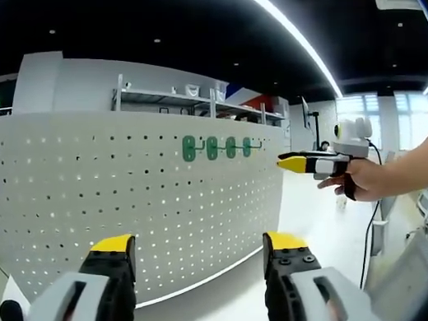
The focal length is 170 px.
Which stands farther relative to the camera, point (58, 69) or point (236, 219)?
point (58, 69)

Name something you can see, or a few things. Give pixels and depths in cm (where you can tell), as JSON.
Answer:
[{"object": "white pegboard mounting plate", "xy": [112, 200], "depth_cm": 21.5}, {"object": "white bench", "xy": [261, 300]}]

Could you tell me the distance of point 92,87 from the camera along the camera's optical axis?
198.9 centimetres

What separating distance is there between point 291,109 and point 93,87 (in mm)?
5460

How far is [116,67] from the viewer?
2.210 m

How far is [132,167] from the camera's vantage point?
0.233 meters

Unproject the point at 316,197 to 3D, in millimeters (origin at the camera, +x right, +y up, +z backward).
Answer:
(644, -230, -938)

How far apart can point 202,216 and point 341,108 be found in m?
6.159

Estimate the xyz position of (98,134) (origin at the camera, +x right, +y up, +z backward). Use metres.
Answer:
(-0.156, 0.035, -0.197)

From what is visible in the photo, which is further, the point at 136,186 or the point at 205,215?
the point at 205,215

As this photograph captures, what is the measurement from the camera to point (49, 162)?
0.498 feet

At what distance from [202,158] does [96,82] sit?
272.9 centimetres

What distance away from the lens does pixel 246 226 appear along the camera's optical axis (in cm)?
42.0

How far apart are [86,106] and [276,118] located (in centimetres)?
407.4

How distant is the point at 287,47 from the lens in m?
2.557

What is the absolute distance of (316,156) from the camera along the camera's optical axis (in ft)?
0.874

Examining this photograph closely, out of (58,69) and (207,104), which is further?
(207,104)

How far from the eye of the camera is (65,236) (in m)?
0.164
